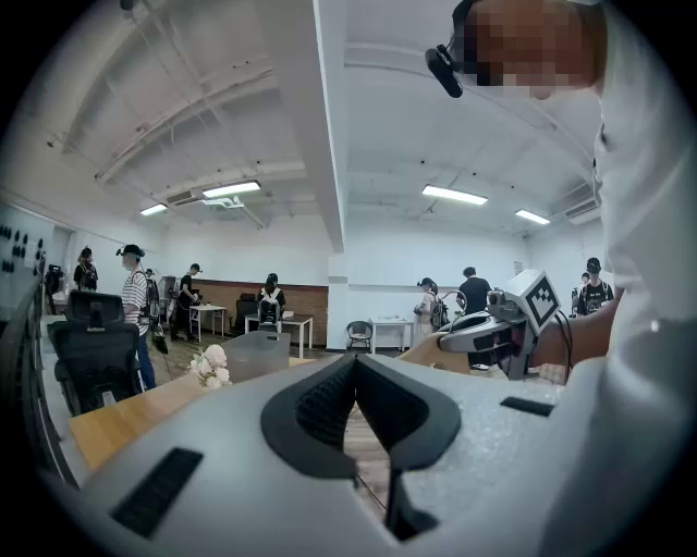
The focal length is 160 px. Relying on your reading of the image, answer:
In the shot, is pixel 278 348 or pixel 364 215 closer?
pixel 278 348

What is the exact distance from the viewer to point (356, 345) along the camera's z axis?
3.40 meters

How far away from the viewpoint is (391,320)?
3.30 metres

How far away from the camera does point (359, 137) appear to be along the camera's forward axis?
1980 millimetres

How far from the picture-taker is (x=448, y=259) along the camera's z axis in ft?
11.97

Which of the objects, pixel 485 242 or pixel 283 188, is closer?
pixel 283 188

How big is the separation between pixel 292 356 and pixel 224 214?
3795mm

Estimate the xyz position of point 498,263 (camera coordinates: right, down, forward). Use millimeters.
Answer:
(4080, -325, 3664)

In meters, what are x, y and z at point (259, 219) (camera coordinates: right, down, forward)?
(-2.080, -1.286, 3.359)

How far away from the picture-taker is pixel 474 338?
0.607ft

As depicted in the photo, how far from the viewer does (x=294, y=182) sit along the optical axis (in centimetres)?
270.1

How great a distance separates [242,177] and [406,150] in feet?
9.81

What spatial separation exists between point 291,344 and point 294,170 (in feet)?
11.34

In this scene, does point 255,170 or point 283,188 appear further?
point 283,188

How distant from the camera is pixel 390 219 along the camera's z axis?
3.71 m

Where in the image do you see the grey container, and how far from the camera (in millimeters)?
(256, 353), 586 millimeters

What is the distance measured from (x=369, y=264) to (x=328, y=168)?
263.9cm

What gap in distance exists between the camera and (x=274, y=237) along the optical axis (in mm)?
3670
